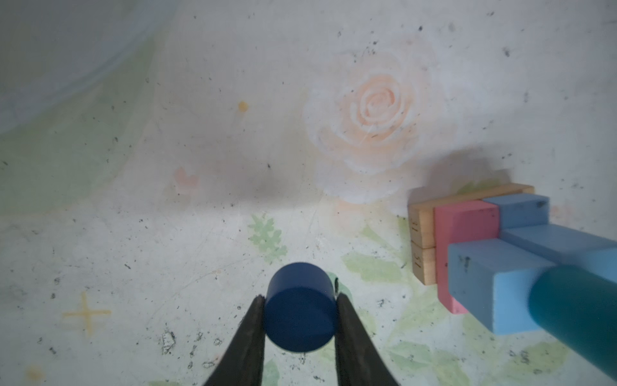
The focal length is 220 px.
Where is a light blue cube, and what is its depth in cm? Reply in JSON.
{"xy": [493, 271], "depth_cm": 9.6}
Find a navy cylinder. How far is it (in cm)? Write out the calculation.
Location: (300, 318)
Edge pixels: (264, 307), (336, 307)
Size in the image = 336 − 264 = 72 px
Real size ≈ 2.8 cm
Distance from the camera = focal length × real size / size in the image = 220 × 2.8 / 72 = 8.6 cm
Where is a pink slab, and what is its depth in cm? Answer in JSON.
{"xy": [466, 221], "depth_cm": 12.2}
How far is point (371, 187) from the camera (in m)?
0.148
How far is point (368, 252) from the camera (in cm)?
15.5
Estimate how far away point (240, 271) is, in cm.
15.4
